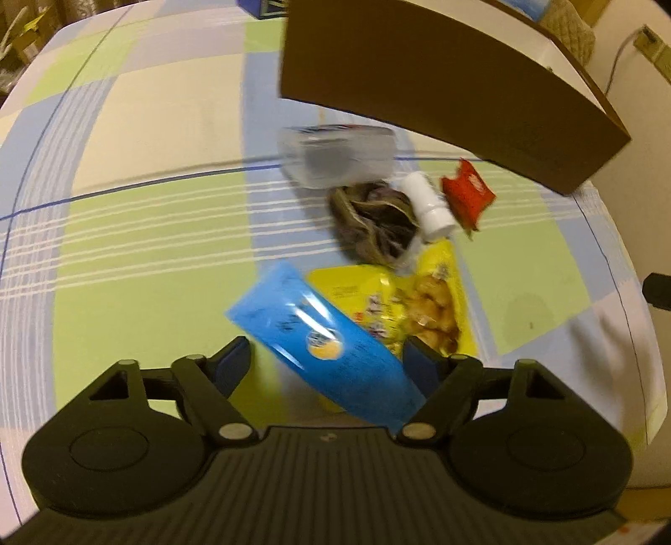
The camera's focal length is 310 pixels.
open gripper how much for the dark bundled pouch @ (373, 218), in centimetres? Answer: 4.6 centimetres
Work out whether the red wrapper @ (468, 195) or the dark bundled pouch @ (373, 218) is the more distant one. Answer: the red wrapper
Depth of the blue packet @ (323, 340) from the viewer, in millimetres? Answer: 152 millimetres
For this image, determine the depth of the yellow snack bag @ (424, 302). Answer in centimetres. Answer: 17.5 centimetres
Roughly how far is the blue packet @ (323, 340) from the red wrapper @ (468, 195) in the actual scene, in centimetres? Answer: 15.5 centimetres
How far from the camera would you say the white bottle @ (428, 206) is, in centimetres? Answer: 20.3 centimetres
